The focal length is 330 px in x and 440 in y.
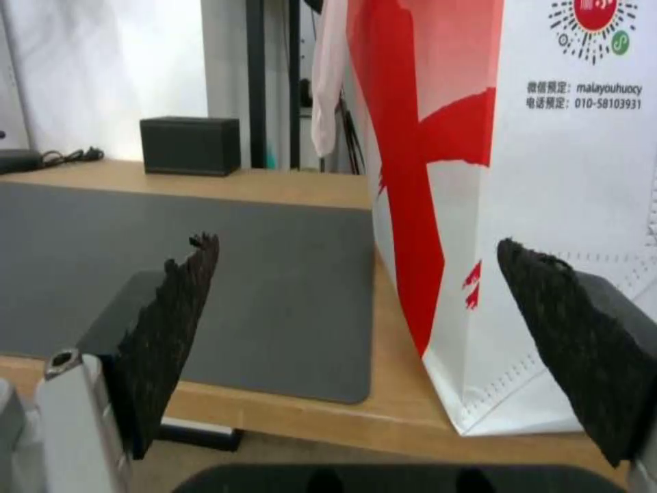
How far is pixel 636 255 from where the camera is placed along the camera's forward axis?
0.202m

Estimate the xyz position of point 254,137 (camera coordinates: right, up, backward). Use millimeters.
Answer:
(-230, 261, -1032)

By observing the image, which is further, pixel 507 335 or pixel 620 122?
pixel 507 335

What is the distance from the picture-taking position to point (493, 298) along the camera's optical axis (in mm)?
217

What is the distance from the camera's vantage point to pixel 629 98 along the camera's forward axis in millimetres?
180

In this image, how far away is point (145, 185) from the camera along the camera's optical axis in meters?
0.712

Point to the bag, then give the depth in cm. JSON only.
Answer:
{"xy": [562, 206], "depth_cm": 19.6}

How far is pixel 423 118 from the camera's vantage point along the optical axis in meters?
0.210

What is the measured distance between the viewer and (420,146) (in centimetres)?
21.7

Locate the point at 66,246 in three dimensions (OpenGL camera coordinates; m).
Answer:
(-0.351, 0.005, -0.445)

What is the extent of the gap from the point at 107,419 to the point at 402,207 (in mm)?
204

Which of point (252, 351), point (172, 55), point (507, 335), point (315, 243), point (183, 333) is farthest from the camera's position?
point (172, 55)

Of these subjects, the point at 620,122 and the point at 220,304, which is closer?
the point at 620,122

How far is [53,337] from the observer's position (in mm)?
305

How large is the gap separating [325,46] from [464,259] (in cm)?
16.1

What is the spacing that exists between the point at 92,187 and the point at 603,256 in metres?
0.814

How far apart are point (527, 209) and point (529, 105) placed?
45 millimetres

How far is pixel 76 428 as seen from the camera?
64 millimetres
